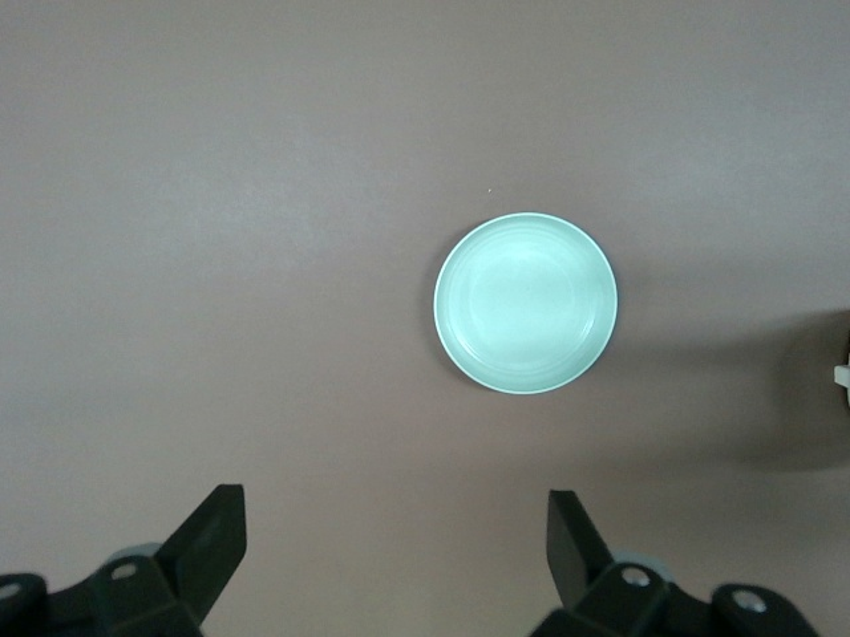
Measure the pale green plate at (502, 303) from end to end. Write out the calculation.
Real span ≈ 18.4 cm
Opposite edges: (434, 303), (616, 303)
Span in the image = 616 − 434 = 182 px
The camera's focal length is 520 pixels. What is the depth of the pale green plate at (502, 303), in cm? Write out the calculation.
Depth = focal length × real span ÷ span in the image = 520 × 18.4 ÷ 182 = 52.6 cm
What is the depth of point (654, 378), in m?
0.54
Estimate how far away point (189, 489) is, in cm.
59.2
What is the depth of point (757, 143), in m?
0.51
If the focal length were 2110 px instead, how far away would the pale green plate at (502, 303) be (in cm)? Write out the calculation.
Depth = focal length × real span ÷ span in the image = 2110 × 18.4 ÷ 182 = 213.3 cm
